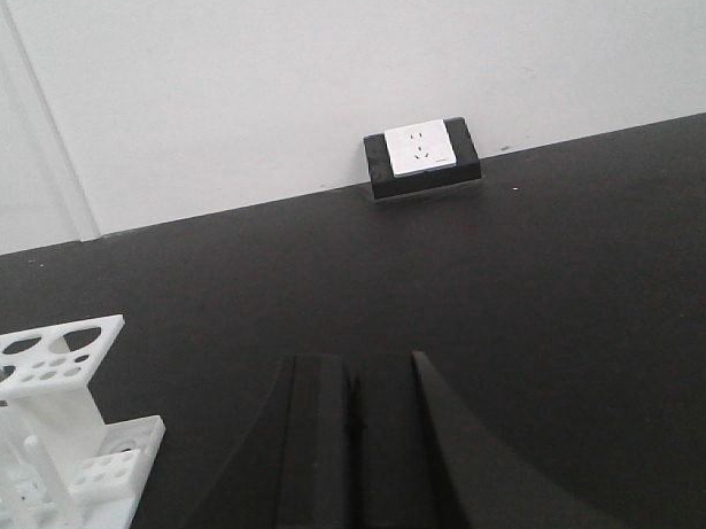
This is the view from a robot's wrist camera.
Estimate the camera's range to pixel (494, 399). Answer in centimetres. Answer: 36.3
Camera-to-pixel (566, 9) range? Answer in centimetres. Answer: 75.1
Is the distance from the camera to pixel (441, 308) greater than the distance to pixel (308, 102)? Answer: no
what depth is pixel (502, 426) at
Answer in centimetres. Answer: 34.3
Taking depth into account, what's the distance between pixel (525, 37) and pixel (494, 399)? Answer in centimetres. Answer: 58.1
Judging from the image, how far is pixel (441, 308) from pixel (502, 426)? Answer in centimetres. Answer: 14.0
